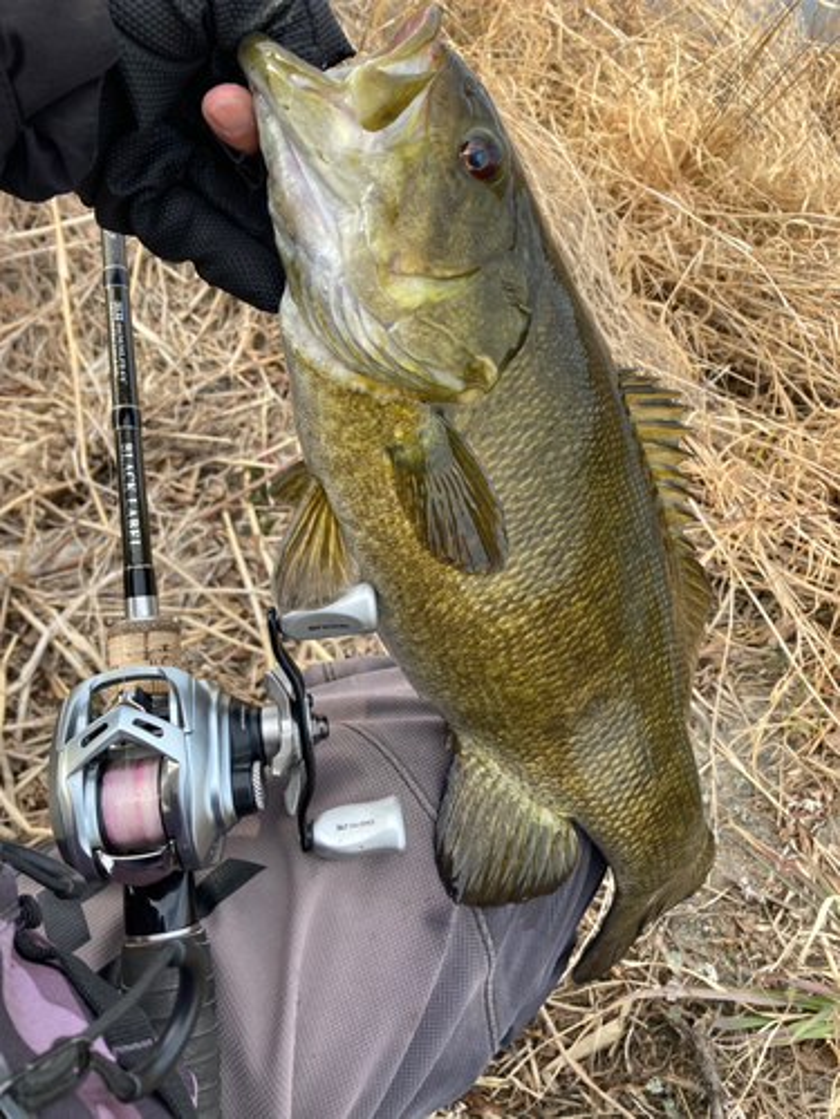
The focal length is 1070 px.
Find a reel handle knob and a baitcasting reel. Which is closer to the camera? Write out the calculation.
Reel handle knob: at (359, 829), depth ≈ 34.3 cm
Baitcasting reel: at (198, 764), depth ≈ 30.3 cm
Compare the depths: 30.3 < 34.3
Closer to the camera: baitcasting reel
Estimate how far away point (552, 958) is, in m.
0.384
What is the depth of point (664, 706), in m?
0.383
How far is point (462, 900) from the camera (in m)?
0.359
